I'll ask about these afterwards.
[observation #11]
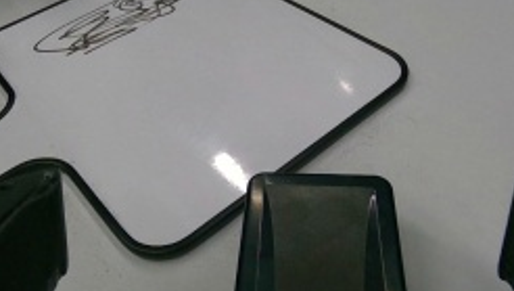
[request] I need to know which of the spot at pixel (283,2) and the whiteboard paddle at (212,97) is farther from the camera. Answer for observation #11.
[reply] spot at pixel (283,2)
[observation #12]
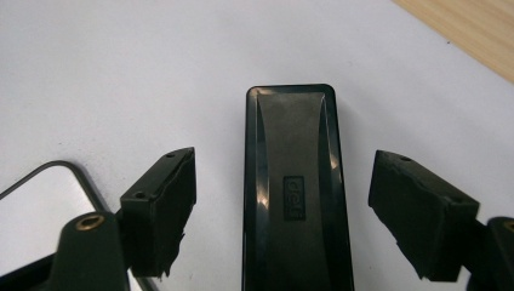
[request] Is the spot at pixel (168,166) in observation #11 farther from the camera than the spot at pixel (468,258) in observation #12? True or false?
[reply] true
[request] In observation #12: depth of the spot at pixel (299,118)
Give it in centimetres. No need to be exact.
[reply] 14
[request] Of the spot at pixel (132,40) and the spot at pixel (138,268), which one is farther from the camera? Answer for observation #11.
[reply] spot at pixel (132,40)
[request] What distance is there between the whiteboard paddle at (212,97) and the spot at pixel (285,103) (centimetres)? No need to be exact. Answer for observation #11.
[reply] 4
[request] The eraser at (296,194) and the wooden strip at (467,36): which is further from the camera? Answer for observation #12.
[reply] wooden strip
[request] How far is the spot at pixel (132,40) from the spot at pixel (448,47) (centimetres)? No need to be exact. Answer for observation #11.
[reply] 17
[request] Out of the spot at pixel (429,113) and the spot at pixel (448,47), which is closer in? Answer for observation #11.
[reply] spot at pixel (429,113)
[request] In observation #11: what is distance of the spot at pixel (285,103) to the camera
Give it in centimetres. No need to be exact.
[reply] 22
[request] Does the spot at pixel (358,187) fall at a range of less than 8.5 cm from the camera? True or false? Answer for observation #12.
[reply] false
